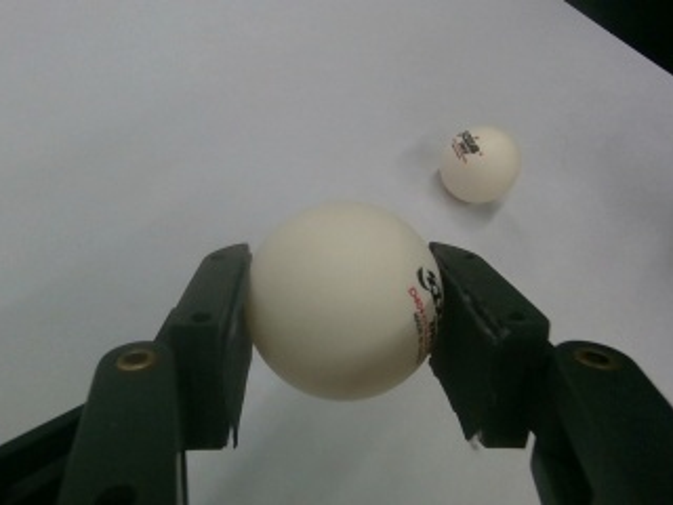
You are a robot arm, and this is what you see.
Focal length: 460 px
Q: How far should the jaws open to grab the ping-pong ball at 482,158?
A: The ping-pong ball at 482,158 measures 3.8 centimetres across.
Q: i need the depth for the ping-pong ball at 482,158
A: Measured from the camera, the ping-pong ball at 482,158 is 22.3 centimetres away.
